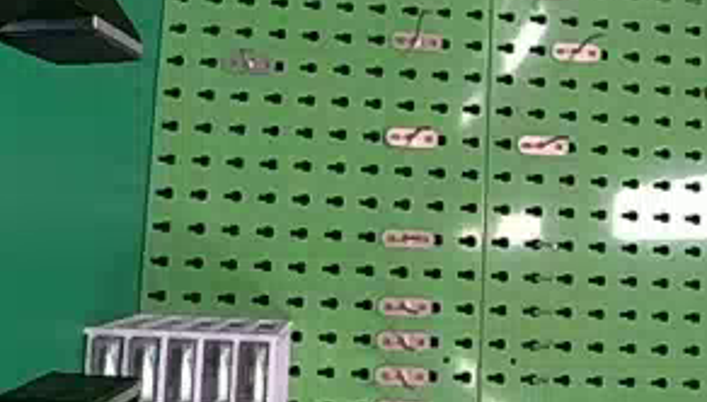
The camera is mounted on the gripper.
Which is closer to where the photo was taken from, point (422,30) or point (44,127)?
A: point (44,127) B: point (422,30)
A

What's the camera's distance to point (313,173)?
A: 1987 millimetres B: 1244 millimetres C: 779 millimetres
C

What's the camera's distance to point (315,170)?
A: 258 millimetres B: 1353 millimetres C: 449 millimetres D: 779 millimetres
D

